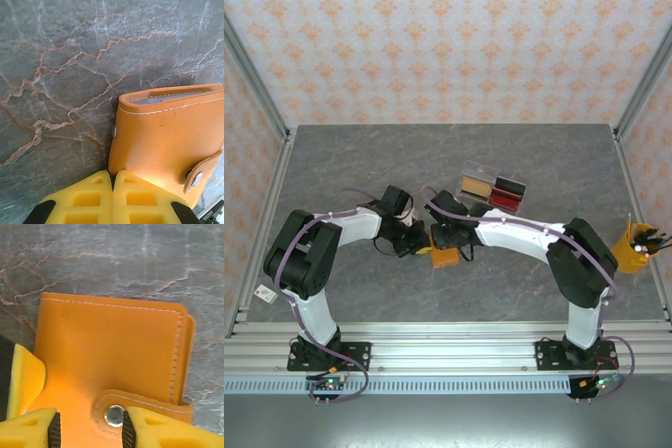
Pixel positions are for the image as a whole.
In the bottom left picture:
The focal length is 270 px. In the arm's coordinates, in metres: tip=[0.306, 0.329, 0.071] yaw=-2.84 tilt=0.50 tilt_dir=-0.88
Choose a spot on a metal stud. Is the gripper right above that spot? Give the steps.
Metal stud: pixel (113, 414)
Going straight down, the gripper lands at: (106, 393)
Offset right in the image: about 0.003 m
Offset up in the image: about -0.010 m
Image right, in the arm's axes = (cos(yaw), sin(yaw)) = (cos(-2.84), sin(-2.84)) = (-0.955, -0.297)
Image up, in the arm's axes = (-sin(yaw), cos(yaw)) = (0.297, -0.955)
Move = offset right * image right + offset up * image up = 0.003 * (-0.955, -0.297) + (-0.010) * (0.297, -0.955) = (-0.006, 0.009) m
New position = tip + move = (0.306, 0.329) + (-0.006, 0.009) = (0.300, 0.338) m
Distance to move = sqrt((-0.006)^2 + 0.009^2) = 0.011 m
Lined up (within 0.02 m)? 0.011 < 0.02, so yes
